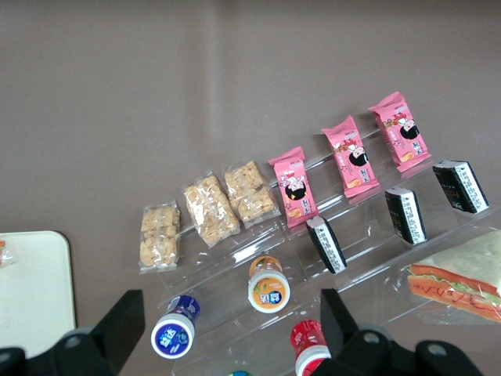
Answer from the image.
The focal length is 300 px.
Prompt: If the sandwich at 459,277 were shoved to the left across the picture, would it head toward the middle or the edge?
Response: the middle

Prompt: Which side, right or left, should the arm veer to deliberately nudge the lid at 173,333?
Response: left

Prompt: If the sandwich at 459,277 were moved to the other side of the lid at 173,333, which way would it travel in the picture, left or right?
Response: left

